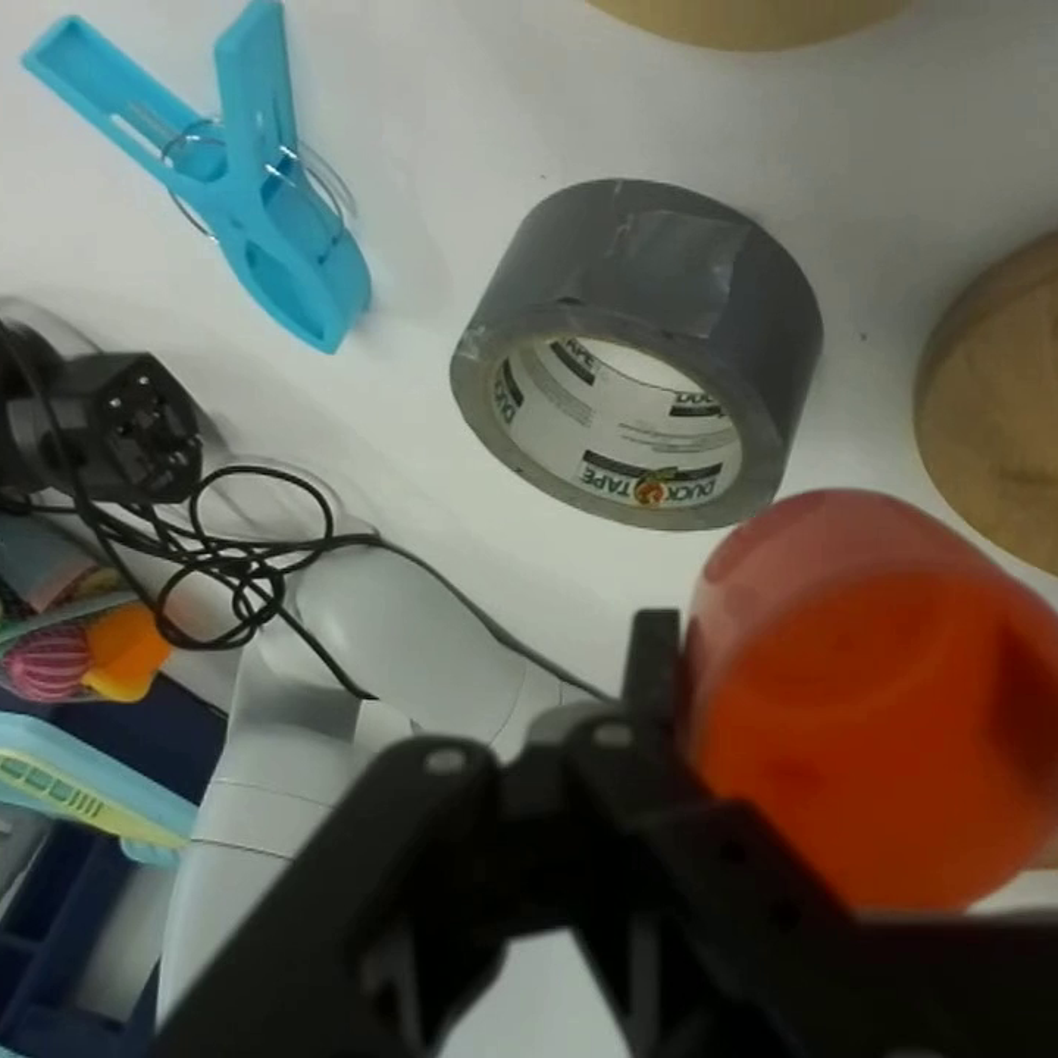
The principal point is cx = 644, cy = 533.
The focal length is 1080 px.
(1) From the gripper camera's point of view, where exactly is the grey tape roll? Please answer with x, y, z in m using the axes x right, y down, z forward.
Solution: (0.000, -0.048, 0.271)
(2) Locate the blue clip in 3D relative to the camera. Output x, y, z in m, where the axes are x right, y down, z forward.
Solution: (-0.117, -0.103, 0.308)
